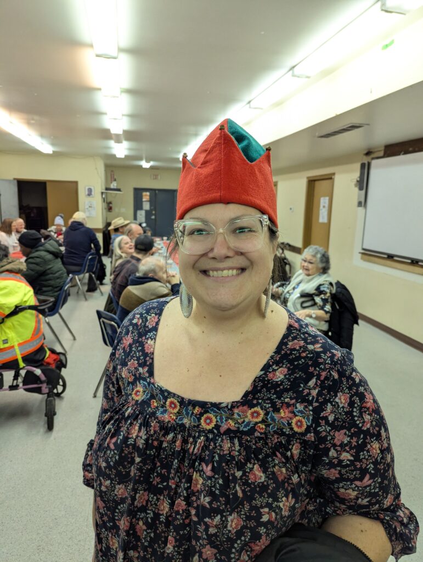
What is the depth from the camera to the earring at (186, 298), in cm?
65.5
